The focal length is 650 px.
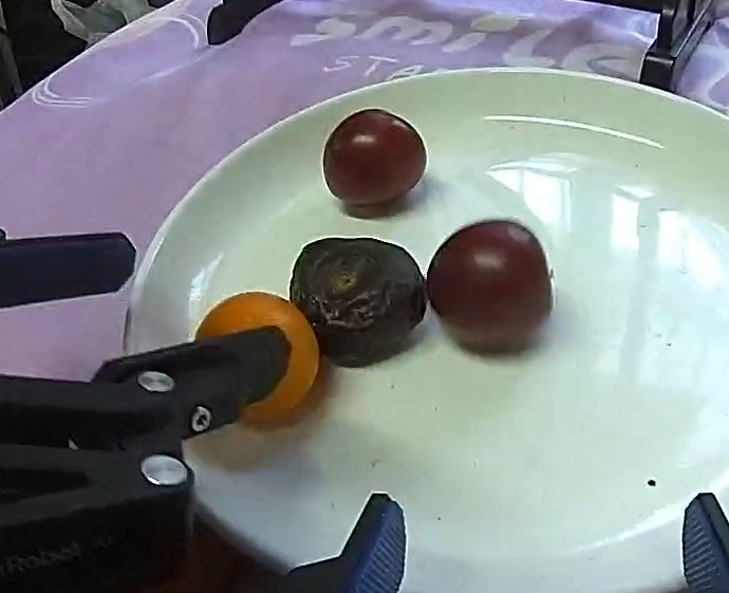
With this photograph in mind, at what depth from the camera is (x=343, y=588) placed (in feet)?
0.294

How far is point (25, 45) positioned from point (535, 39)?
68.07 inches

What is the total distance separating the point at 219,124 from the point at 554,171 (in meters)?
0.195

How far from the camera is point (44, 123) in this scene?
1.367 ft

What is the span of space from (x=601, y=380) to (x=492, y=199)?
10.1 centimetres

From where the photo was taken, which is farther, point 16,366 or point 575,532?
point 16,366

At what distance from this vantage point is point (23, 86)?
171.7 cm

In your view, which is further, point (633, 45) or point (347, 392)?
point (633, 45)

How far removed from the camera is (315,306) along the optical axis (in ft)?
0.675

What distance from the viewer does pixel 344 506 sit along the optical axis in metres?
0.174

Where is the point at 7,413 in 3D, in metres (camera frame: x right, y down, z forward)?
(-0.062, 0.018, 0.097)

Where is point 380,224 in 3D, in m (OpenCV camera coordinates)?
(0.006, -0.029, 0.265)

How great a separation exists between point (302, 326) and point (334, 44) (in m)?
0.280

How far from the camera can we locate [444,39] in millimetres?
387

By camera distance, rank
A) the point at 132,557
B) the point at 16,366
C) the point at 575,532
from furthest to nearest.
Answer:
the point at 16,366, the point at 575,532, the point at 132,557

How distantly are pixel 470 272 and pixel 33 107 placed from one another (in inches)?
16.22

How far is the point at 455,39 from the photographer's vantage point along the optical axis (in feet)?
1.267

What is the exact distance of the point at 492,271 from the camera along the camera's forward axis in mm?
186

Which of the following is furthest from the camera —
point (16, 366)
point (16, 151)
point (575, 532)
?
point (16, 151)

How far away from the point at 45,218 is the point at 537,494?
298 millimetres

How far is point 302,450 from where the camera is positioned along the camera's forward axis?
7.52 inches

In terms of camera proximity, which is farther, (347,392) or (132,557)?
(347,392)

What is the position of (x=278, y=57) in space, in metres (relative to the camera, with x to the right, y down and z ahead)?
(-0.063, -0.156, 0.411)
